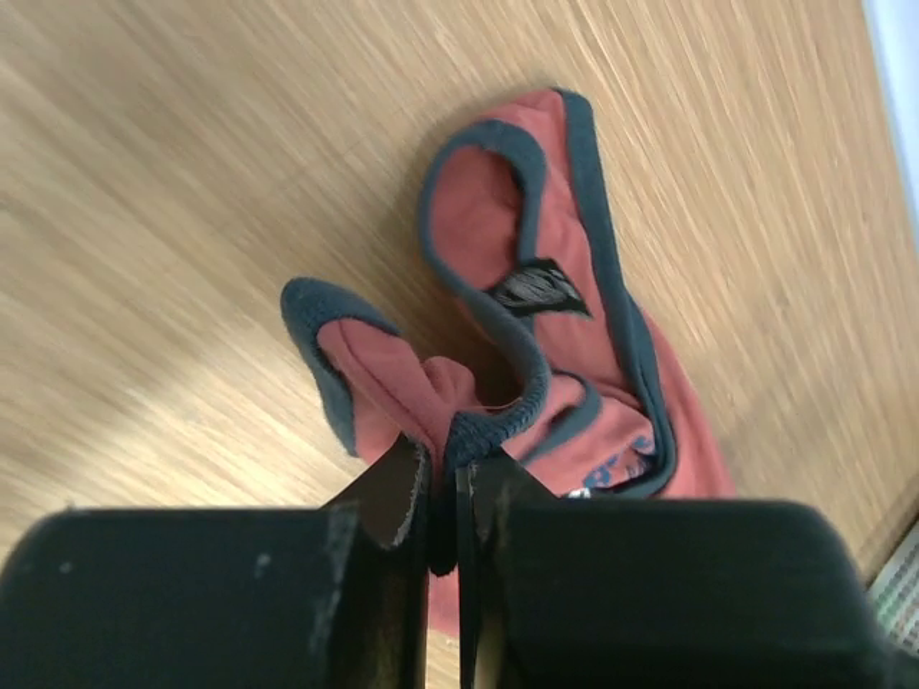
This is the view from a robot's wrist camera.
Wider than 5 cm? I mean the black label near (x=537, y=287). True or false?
false
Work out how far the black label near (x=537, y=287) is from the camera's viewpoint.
28.8 cm
